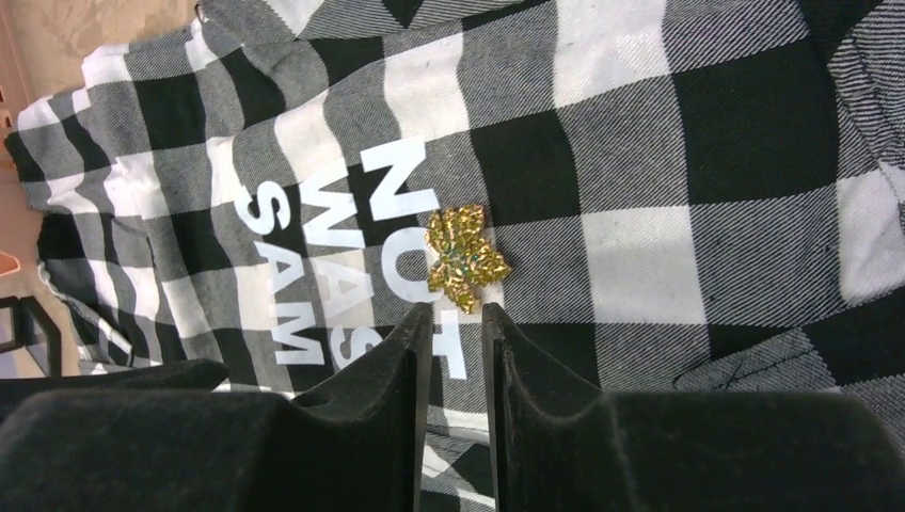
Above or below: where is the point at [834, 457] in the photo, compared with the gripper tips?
below
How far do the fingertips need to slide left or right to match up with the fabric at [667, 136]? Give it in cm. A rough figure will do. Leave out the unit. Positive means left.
-6
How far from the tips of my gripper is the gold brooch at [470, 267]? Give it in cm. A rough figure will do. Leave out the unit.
3
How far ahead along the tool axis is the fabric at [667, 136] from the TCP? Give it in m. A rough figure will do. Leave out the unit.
0.03
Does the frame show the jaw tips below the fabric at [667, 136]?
yes
